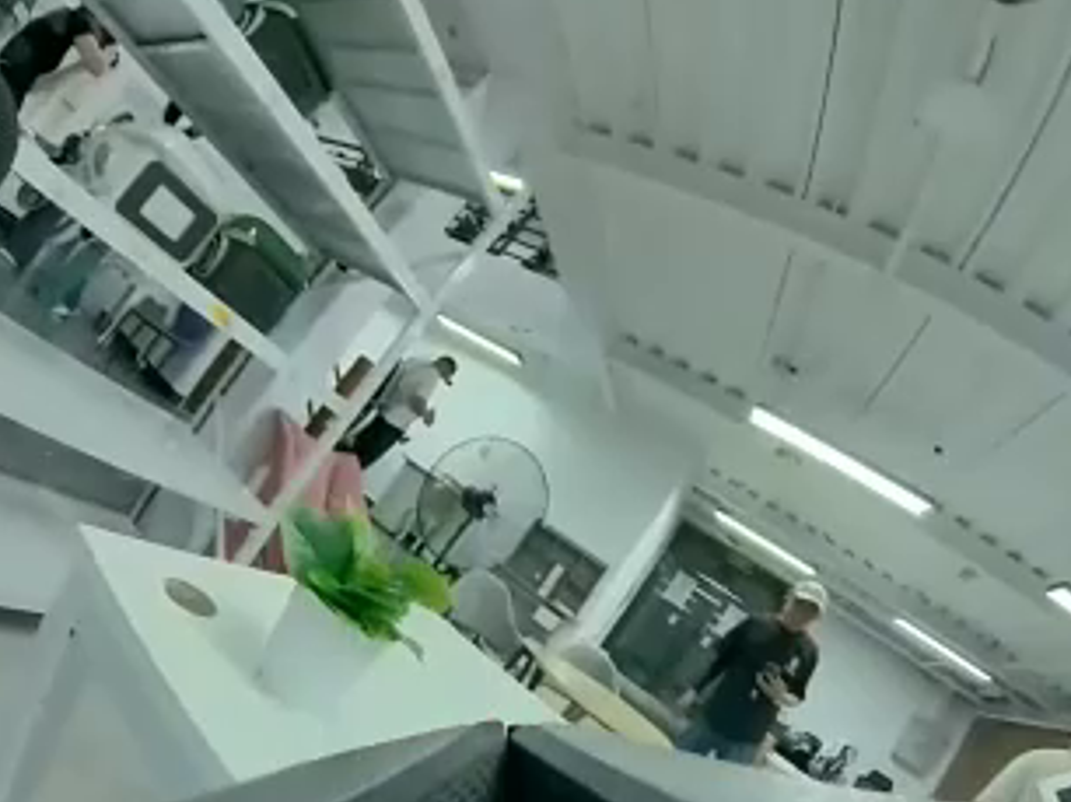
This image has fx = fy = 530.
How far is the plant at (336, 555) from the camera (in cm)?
44.8
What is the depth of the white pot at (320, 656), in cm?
45.0
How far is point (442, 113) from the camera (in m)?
1.337
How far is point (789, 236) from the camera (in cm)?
194.0
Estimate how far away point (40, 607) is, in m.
1.038
